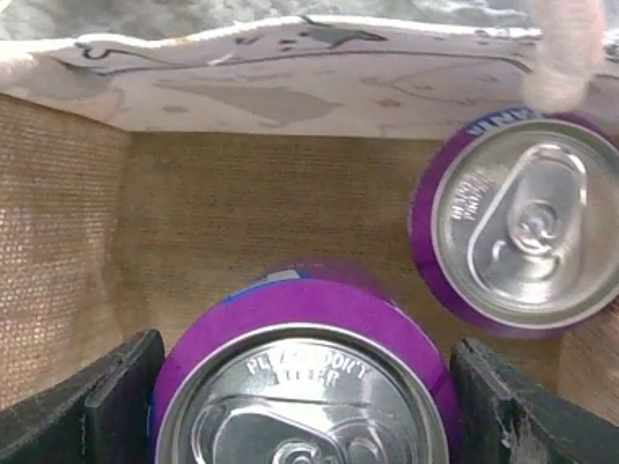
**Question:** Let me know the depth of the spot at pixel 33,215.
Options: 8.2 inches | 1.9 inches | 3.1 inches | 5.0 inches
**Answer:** 8.2 inches

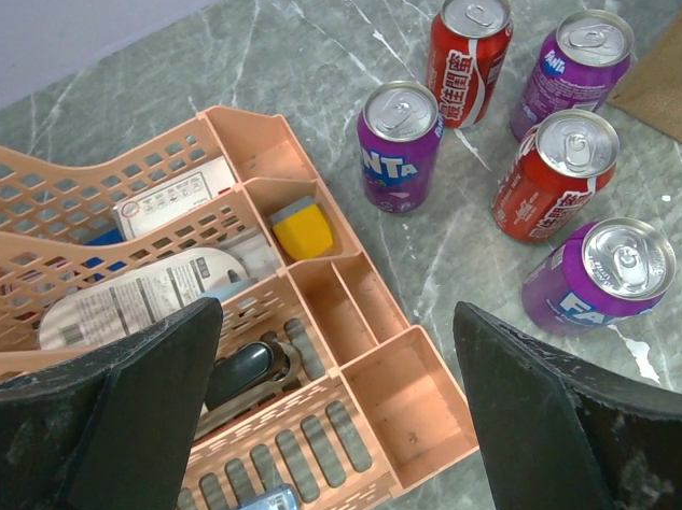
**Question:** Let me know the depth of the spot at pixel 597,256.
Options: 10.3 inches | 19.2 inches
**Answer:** 10.3 inches

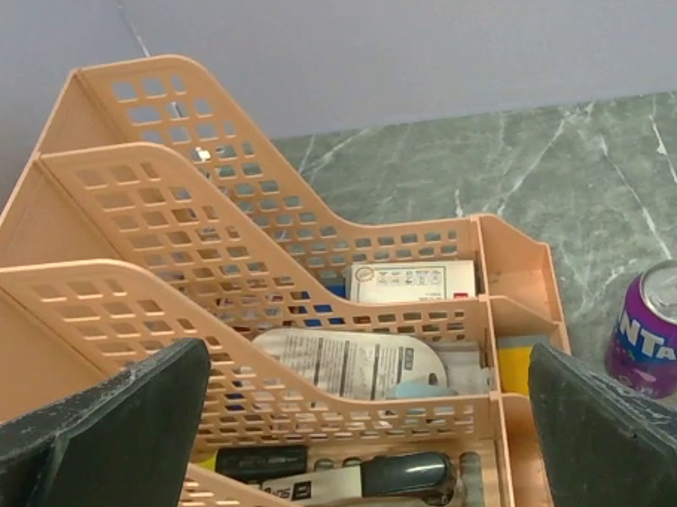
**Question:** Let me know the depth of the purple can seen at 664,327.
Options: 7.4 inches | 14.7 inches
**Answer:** 14.7 inches

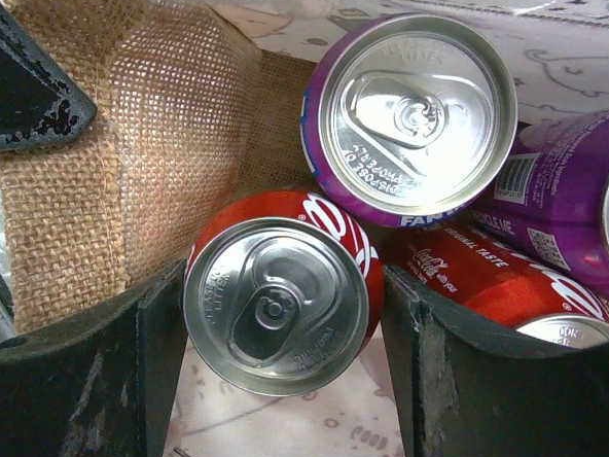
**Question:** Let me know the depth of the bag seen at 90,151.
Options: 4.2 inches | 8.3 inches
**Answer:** 4.2 inches

